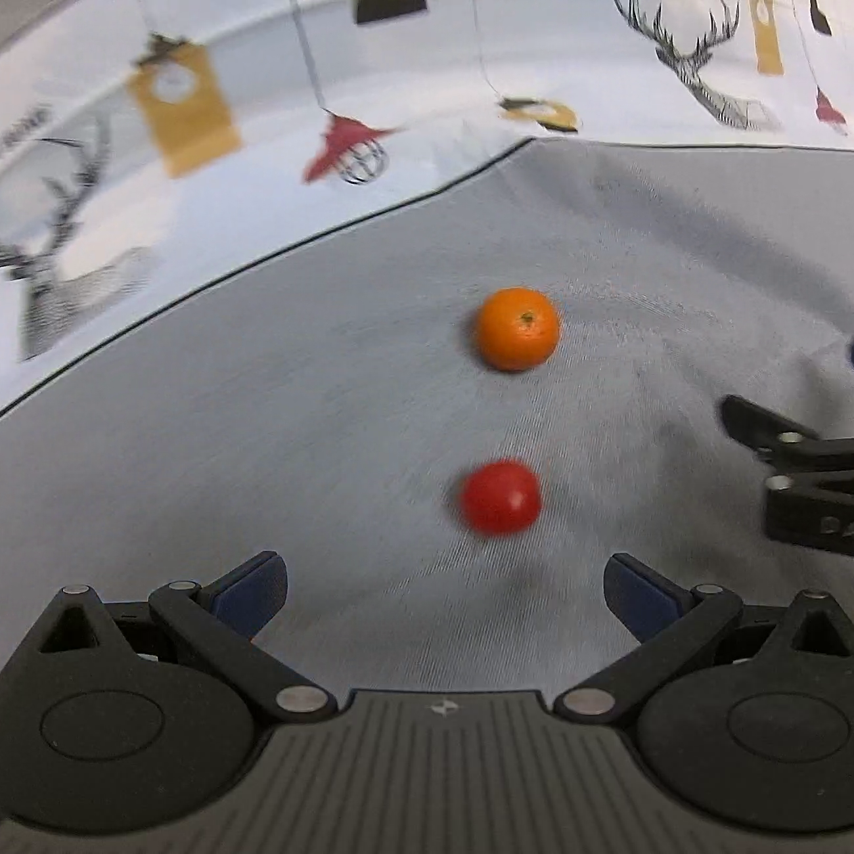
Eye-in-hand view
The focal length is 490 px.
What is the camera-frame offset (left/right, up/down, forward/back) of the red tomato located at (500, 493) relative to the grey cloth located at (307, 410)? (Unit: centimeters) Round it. right by 8, then down by 3, then back by 4
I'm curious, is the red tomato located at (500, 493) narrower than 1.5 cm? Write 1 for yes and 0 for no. 0
